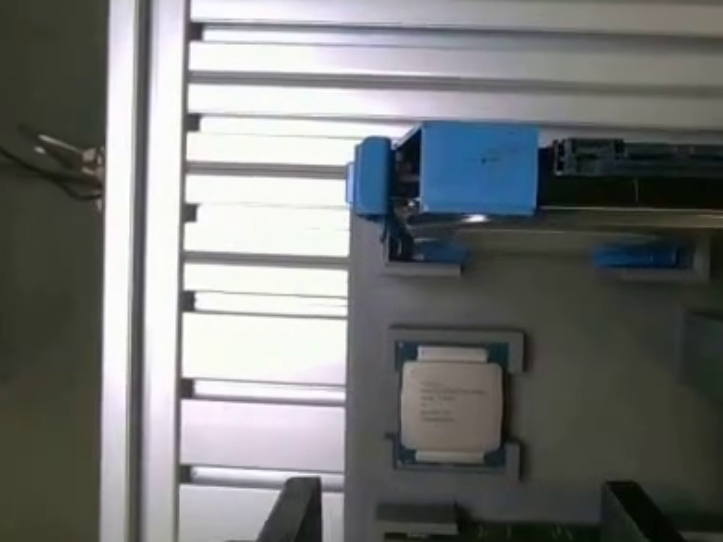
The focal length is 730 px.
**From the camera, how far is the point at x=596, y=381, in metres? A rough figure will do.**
0.31 m from the camera.

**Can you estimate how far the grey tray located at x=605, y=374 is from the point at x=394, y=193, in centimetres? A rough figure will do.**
Roughly 18 cm.

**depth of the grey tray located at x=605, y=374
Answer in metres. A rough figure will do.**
0.31 m from the camera.

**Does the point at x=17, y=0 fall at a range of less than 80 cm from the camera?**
no

